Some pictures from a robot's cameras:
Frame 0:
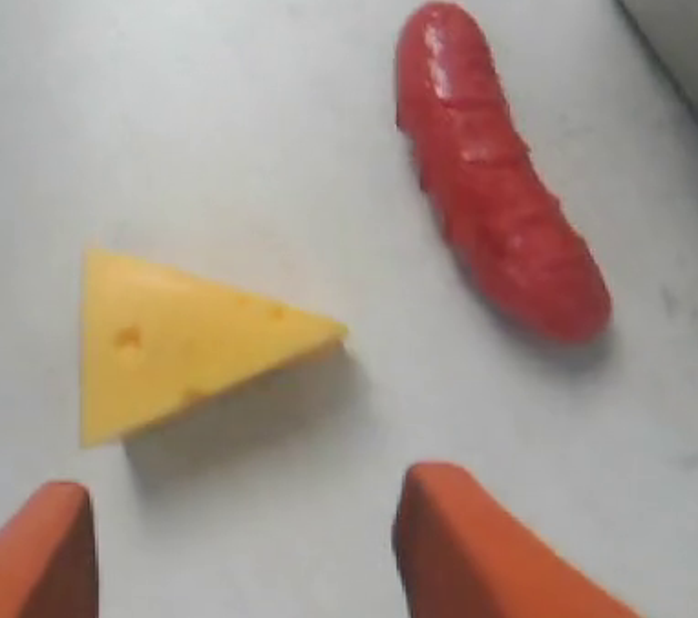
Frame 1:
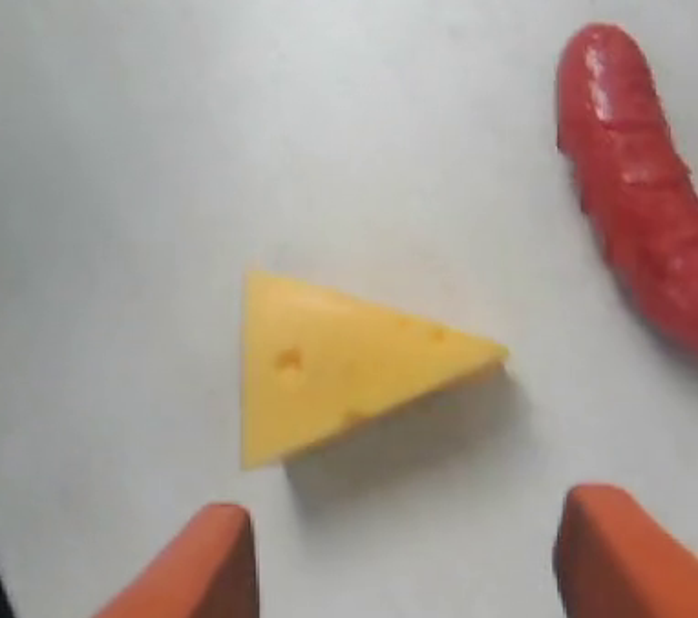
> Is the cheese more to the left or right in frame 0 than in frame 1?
left
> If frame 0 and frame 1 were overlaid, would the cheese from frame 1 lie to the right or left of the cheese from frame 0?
right
